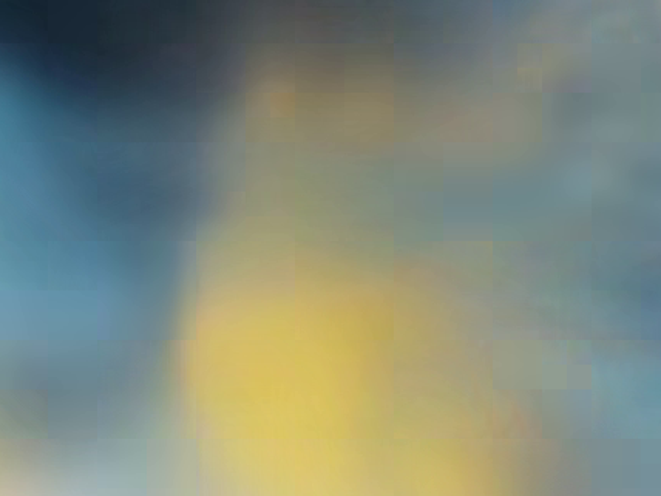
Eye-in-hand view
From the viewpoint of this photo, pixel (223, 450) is 8.4 cm away.
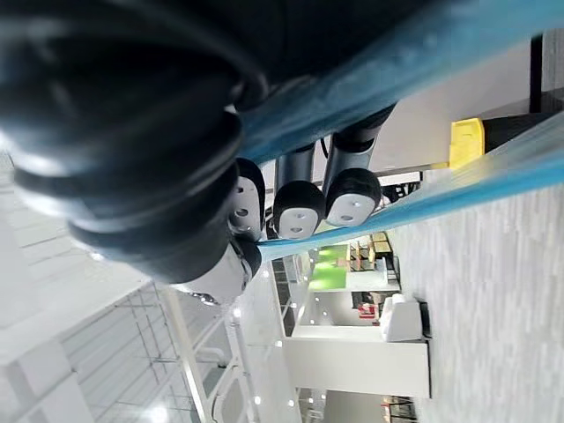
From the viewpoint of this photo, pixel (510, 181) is 9.8 cm away.
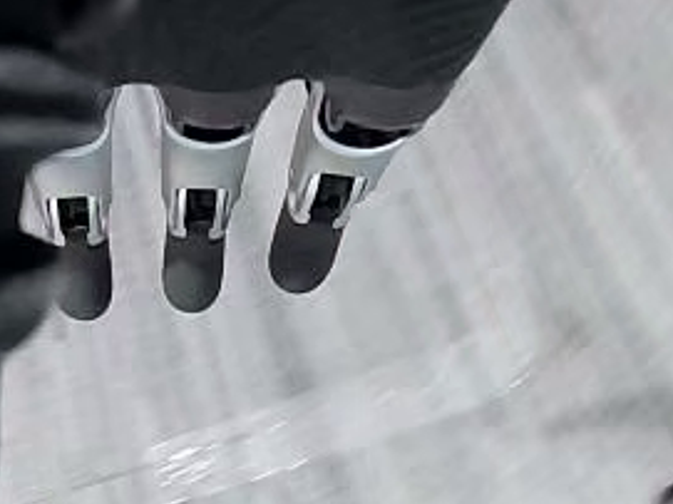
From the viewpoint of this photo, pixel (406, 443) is 58.3 cm away.
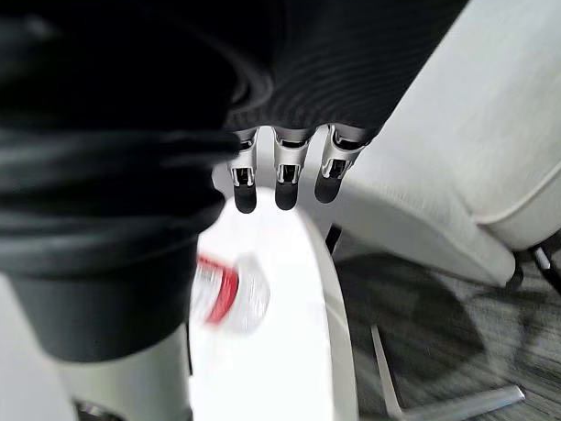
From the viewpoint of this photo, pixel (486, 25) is 36.3 cm away.
